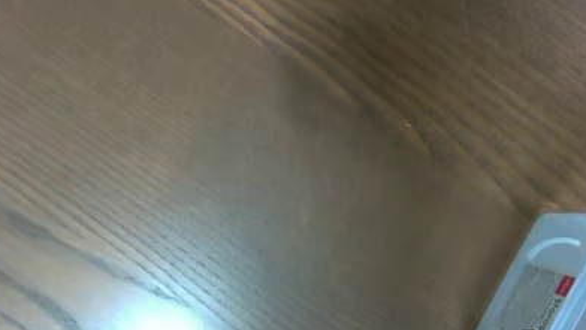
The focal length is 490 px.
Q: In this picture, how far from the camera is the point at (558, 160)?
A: 358 millimetres
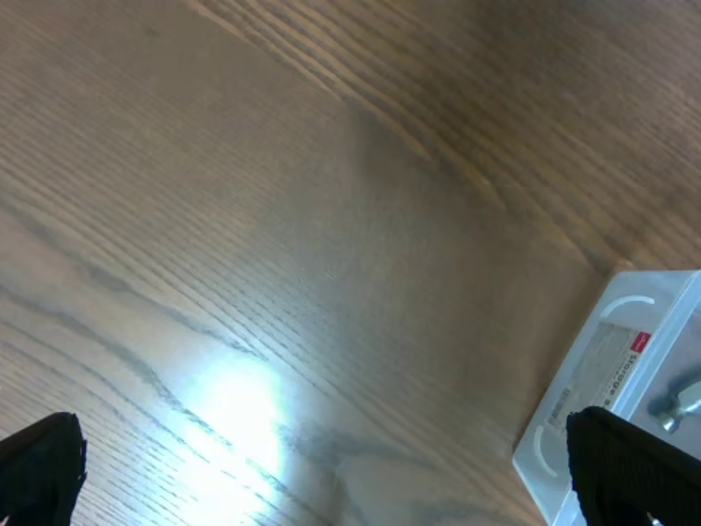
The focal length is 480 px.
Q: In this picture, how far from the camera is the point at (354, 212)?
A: 338 millimetres
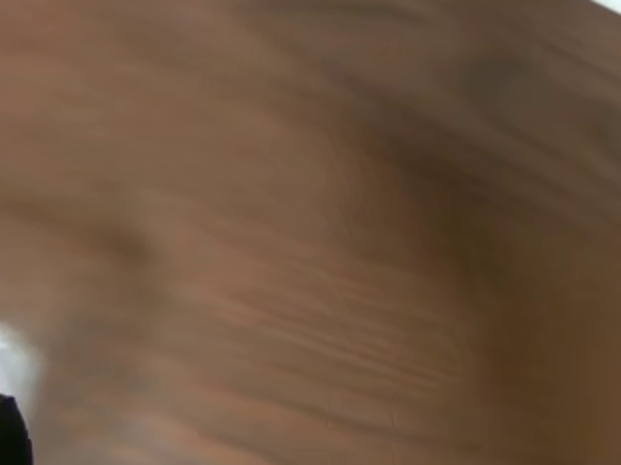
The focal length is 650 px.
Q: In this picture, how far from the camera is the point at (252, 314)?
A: 340 millimetres
